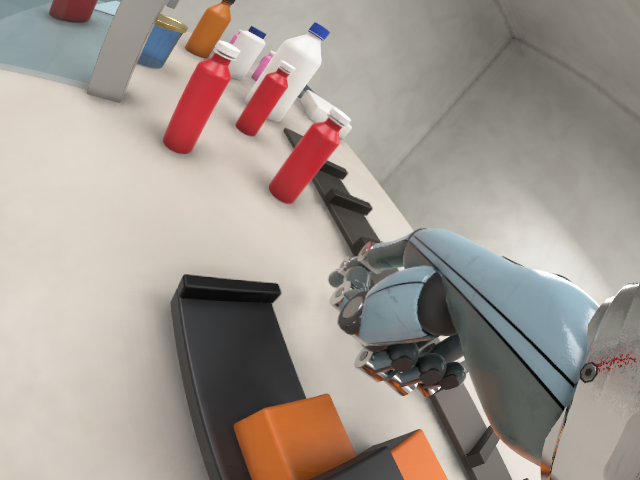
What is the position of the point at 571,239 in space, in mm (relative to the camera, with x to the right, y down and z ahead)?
(2446, -5, 2138)

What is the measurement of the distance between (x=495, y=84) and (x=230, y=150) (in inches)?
151.64

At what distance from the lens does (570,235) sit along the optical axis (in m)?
2.150

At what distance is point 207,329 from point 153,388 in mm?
49

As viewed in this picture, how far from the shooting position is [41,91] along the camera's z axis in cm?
19.9

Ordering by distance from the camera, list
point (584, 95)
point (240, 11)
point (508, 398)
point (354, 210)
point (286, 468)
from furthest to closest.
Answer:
point (584, 95), point (240, 11), point (354, 210), point (286, 468), point (508, 398)

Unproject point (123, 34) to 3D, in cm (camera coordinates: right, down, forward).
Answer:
(-22.2, -23.3, 22.3)

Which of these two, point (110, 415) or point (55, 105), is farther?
point (55, 105)

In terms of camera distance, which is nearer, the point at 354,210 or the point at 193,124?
the point at 193,124

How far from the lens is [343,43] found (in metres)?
2.292

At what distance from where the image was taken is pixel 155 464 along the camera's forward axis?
102 millimetres

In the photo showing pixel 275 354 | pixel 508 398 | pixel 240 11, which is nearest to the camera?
pixel 508 398

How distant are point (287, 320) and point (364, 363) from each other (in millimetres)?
102

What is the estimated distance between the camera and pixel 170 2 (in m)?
1.025

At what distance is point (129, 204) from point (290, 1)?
98.66 inches

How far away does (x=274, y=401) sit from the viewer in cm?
15.1

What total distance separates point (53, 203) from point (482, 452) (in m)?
0.431

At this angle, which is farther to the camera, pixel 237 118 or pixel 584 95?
pixel 584 95

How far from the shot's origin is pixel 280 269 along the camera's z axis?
27.5 centimetres

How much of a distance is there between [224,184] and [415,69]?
3.243 m

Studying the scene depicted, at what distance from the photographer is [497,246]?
2.734 m

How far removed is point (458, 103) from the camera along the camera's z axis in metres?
3.251

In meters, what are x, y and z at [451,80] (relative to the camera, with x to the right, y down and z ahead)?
(1.610, -1.953, 3.000)
